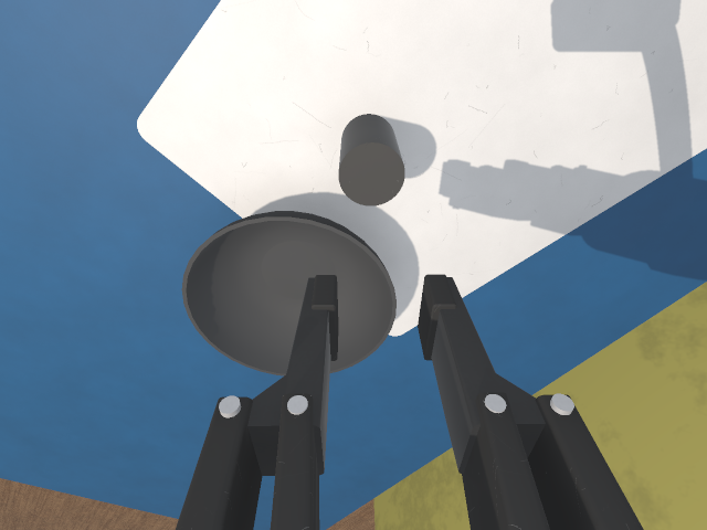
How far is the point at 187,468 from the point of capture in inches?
20.96

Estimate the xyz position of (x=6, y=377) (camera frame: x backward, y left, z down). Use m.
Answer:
(-0.413, 0.384, 0.124)

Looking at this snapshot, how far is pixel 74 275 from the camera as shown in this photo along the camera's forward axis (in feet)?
1.083

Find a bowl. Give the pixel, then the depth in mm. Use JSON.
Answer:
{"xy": [270, 284], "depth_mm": 330}

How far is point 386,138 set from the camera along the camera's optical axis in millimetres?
212

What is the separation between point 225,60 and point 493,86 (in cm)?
16.9

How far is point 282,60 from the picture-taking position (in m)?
0.231

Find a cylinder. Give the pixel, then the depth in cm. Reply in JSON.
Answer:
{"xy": [370, 161], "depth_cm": 20.6}

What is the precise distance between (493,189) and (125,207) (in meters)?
0.283

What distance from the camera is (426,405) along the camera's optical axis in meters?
0.443

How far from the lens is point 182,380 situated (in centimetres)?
41.6

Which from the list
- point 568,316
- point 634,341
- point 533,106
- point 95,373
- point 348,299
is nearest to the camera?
point 533,106

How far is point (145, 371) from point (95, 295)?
109 millimetres

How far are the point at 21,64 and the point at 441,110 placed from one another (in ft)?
0.876

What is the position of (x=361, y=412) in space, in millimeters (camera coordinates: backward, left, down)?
(-451, -10, 178)

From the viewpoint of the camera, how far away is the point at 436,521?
69.6cm

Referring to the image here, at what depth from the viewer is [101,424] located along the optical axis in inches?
18.39

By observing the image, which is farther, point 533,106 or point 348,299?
point 348,299
